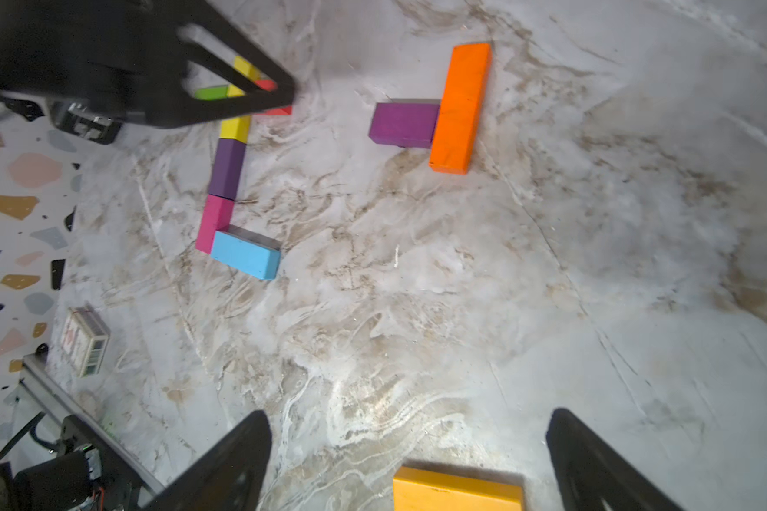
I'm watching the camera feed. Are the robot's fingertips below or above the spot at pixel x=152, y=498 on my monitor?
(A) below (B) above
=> B
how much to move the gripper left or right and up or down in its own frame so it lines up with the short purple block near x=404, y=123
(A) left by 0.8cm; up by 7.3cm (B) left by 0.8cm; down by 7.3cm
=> A
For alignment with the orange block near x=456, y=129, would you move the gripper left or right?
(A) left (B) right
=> B
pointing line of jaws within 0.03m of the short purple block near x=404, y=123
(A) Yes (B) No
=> B
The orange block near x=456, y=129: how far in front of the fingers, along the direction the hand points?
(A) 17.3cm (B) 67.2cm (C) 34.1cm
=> A
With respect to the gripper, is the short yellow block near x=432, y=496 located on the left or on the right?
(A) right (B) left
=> A
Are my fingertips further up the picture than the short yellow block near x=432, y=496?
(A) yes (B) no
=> A
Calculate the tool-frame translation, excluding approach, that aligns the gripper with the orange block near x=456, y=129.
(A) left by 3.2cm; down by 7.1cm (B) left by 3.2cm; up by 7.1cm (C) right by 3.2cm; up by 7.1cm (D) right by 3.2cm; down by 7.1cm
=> C
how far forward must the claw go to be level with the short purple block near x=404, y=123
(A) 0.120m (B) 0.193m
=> B
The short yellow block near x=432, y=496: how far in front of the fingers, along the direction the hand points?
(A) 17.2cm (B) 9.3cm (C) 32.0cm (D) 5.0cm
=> D
